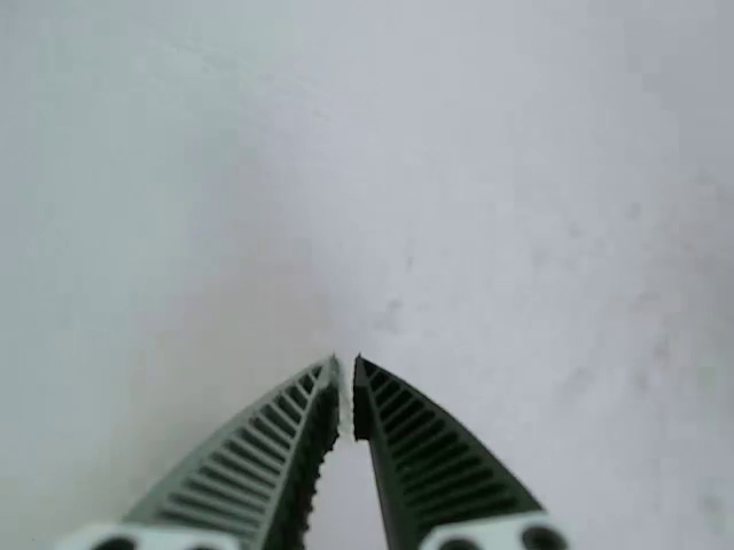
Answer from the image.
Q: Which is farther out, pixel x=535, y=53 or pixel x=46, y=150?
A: pixel x=46, y=150
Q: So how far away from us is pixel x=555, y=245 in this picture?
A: 0.191 meters
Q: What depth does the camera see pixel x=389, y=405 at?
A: 0.112 meters
